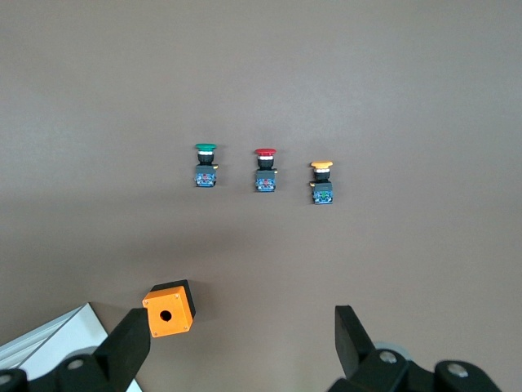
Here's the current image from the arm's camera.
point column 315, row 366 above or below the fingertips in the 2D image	below
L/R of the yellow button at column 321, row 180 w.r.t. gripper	right
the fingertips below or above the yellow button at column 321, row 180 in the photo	below
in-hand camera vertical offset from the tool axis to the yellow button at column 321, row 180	up 4.1 centimetres
